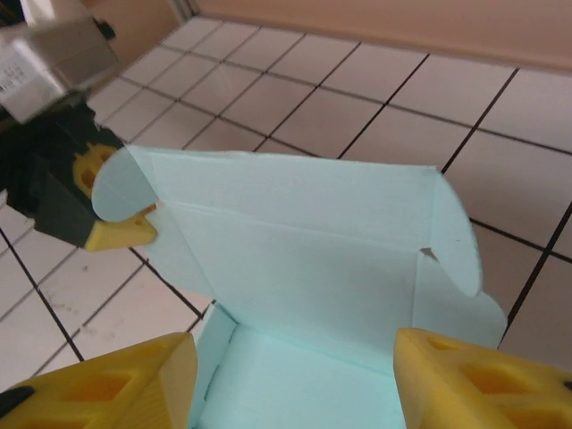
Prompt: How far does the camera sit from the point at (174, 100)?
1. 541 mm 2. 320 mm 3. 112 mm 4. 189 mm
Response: 1

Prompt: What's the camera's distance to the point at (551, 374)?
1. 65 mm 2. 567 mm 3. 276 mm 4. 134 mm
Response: 1

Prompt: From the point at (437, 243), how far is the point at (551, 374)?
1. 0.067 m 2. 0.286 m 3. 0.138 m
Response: 1

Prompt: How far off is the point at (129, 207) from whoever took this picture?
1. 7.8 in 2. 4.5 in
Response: 1

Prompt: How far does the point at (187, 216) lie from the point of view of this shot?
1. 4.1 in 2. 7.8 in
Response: 2

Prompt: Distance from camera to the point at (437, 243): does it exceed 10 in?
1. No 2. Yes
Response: 1

